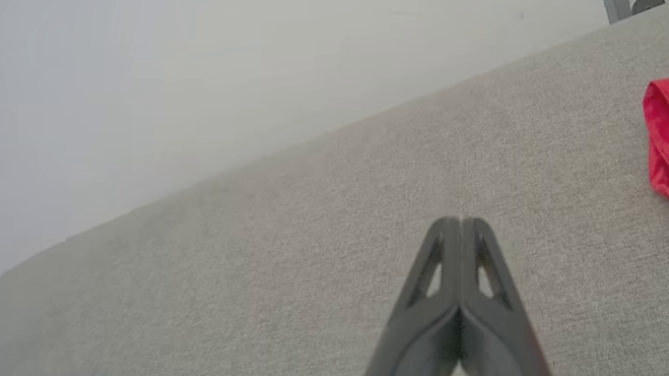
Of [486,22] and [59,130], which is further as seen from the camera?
[59,130]

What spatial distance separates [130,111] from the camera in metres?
0.842

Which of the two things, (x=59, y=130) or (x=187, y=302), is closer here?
(x=187, y=302)

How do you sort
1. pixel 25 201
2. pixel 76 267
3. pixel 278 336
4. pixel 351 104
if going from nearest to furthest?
pixel 278 336 → pixel 76 267 → pixel 351 104 → pixel 25 201

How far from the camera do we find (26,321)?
1.694 ft

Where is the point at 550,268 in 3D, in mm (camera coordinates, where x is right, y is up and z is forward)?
(100, -39, 226)

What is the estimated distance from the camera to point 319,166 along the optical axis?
0.428 meters

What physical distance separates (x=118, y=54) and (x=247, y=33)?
0.197 m

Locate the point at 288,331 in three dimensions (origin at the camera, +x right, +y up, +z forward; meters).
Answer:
(-0.023, -0.078, 0.297)

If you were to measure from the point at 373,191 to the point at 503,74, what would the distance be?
15.4cm

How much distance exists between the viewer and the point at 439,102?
41.2 centimetres

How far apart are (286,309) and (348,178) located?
0.364 feet

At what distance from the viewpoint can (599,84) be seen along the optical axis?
0.305 metres

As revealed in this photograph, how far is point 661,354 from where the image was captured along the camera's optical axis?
0.571 ft

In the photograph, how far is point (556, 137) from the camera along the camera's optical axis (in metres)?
0.288

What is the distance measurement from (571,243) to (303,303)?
0.156m

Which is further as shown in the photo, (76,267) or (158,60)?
(158,60)

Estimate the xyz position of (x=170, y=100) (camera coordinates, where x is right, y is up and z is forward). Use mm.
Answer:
(-237, 132, 811)

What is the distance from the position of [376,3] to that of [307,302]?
45.1cm

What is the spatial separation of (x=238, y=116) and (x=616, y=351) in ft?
2.257

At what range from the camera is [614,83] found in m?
0.298

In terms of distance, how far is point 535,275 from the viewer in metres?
0.227

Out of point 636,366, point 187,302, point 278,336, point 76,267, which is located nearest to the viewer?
point 636,366
